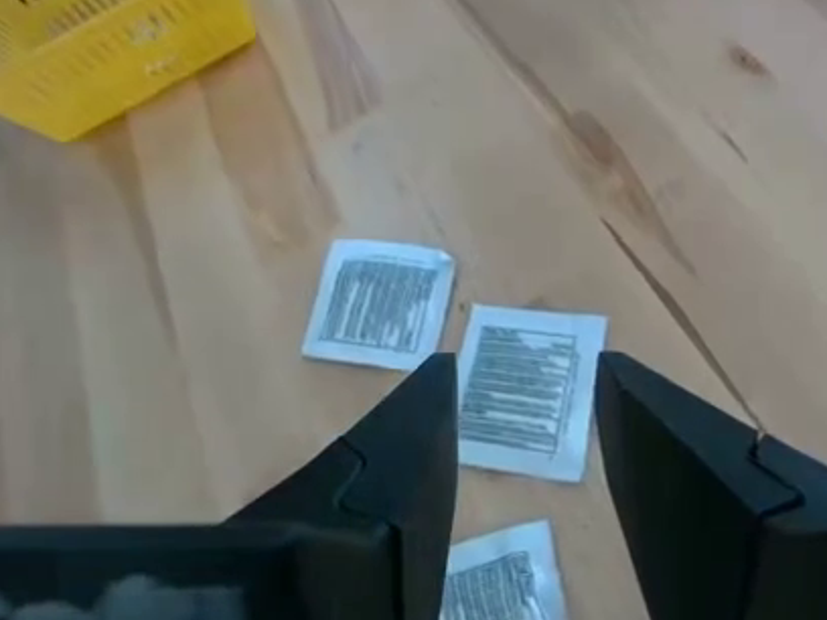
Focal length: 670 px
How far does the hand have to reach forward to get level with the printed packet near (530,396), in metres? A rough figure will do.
Approx. 0.10 m.
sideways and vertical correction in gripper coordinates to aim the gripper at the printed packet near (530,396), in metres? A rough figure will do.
Right 0.01 m, then down 0.06 m.
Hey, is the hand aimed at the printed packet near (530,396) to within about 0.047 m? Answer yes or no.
No.
